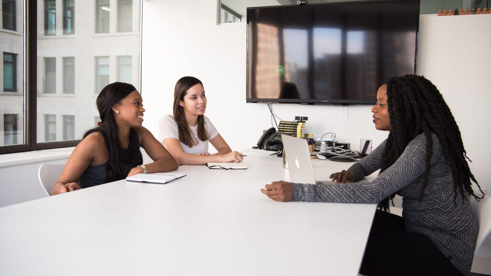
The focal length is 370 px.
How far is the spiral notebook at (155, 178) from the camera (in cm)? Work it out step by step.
Opposite edges: (126, 177), (181, 177)
Actual span parallel to the image plane ≈ 25.8 cm
Span in pixels = 181 − 126 = 55 px
Distance = focal length × actual span ÷ span in pixels = 370 × 25.8 ÷ 55 = 173.6 cm
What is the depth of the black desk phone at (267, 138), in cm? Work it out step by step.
Opposite edges: (252, 147), (283, 147)
Actual span parallel to the image plane ≈ 25.8 cm
Span in pixels = 283 − 252 = 31 px
Distance = focal length × actual span ÷ span in pixels = 370 × 25.8 ÷ 31 = 307.9 cm
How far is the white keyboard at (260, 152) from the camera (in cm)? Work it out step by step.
Opposite edges: (238, 151), (278, 152)
Actual span parallel to the image plane ≈ 31.1 cm
Span in pixels = √((278 − 238)² + (152 − 151)²) = 40 px
Distance = focal length × actual span ÷ span in pixels = 370 × 31.1 ÷ 40 = 287.7 cm
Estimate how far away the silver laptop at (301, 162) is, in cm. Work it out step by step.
Opposite edges: (293, 137), (303, 183)
Actual span parallel to the image plane ≈ 20.4 cm
Span in pixels = √((303 − 293)² + (183 − 137)²) = 47 px
Distance = focal length × actual span ÷ span in pixels = 370 × 20.4 ÷ 47 = 160.6 cm
